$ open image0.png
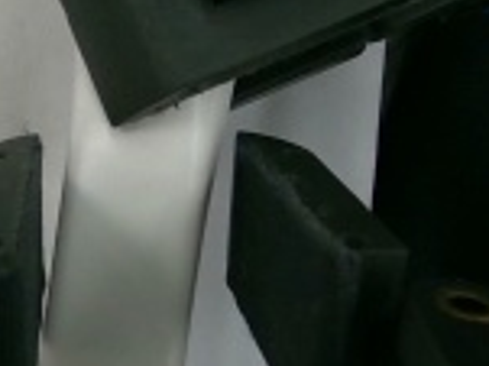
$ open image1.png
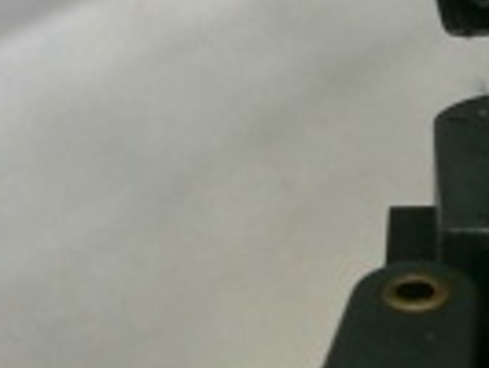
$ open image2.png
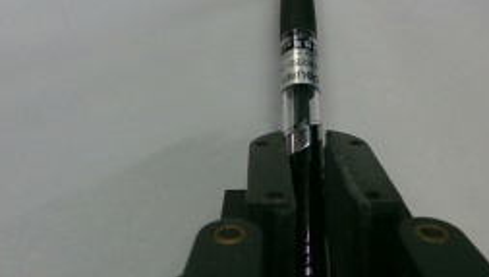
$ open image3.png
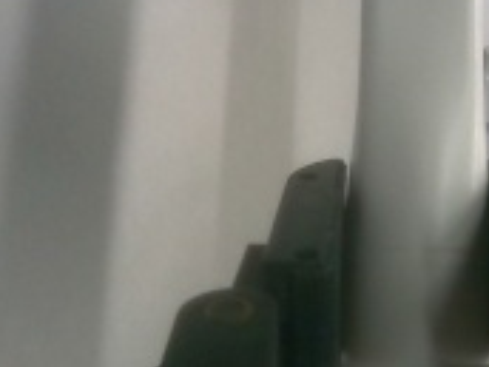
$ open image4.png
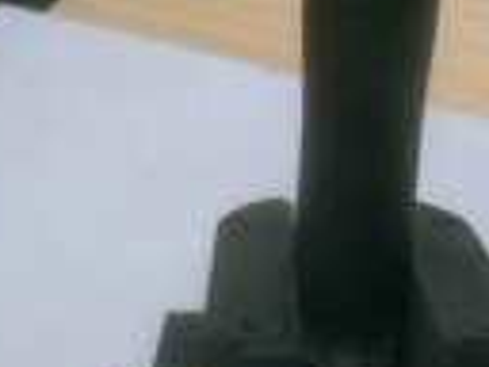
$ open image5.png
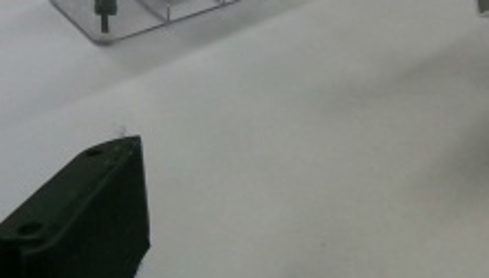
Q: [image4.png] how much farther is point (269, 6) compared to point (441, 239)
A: around 0.342 m
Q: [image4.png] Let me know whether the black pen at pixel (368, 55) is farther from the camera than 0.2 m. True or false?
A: false
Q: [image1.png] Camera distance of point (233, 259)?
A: around 0.217 m
